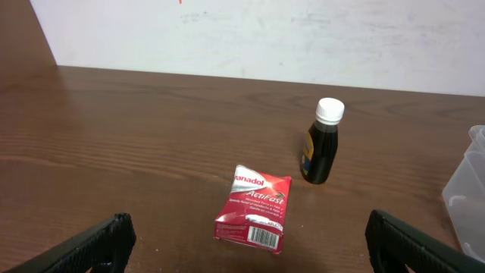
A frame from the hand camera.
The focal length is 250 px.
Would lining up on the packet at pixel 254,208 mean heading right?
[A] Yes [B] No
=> [A]
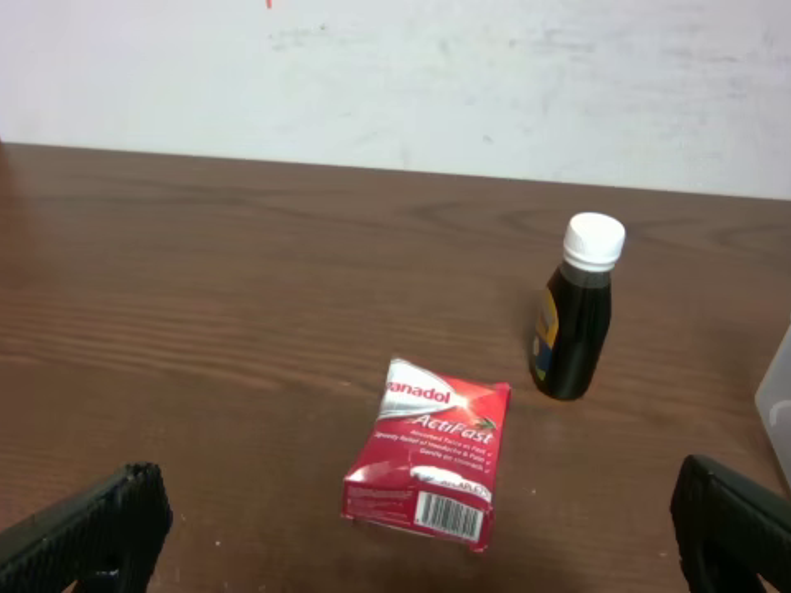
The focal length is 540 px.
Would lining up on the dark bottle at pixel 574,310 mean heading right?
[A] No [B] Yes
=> [B]
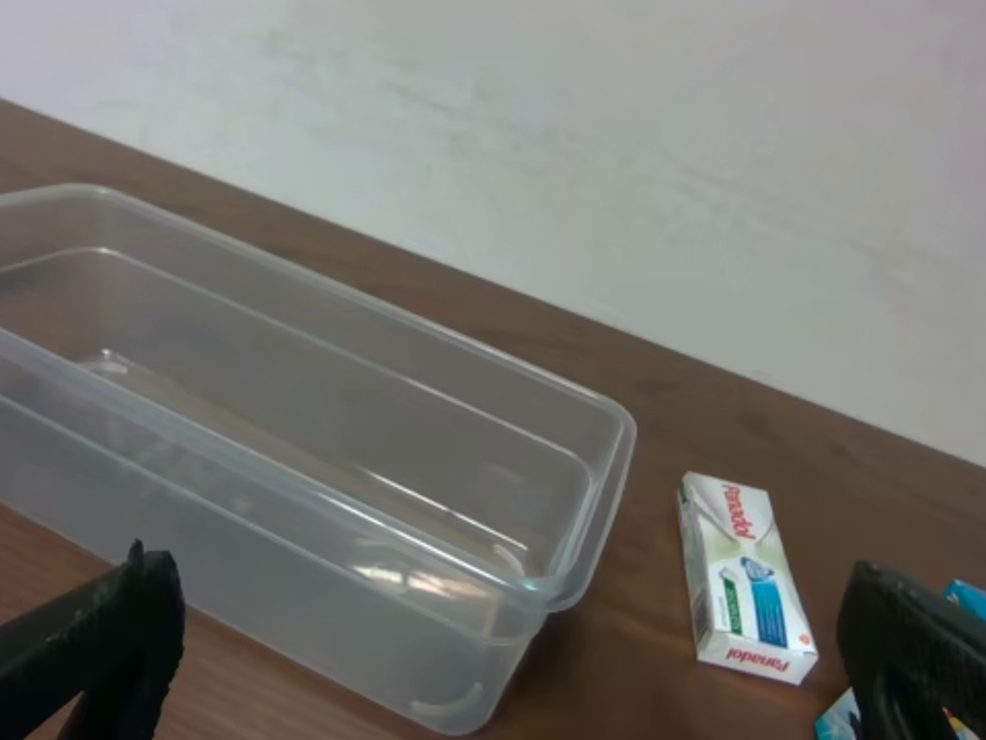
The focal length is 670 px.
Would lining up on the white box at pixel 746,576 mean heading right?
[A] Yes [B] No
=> [A]
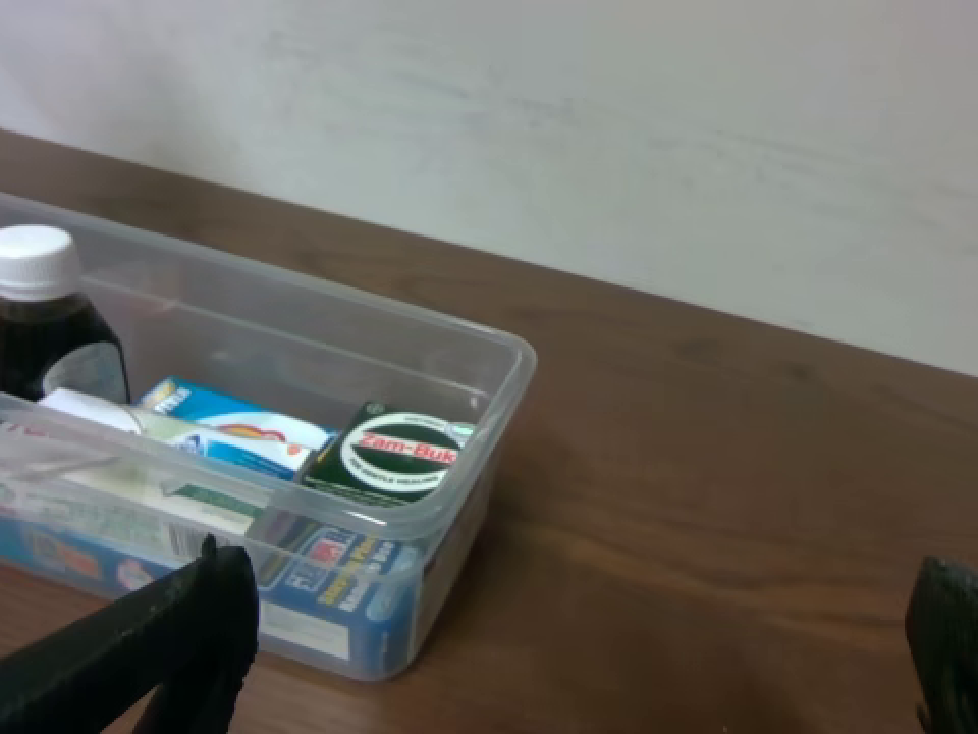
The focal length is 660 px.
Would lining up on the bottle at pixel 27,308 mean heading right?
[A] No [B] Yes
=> [A]
